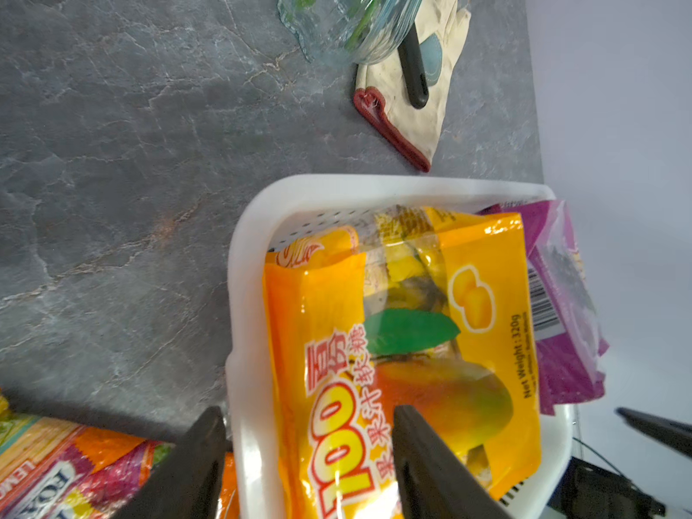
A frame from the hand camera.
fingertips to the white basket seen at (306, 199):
7.8cm
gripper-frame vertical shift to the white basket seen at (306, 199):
up by 5.2cm
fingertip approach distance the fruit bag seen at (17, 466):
1.4cm
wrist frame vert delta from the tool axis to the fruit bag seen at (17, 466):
down by 4.9cm
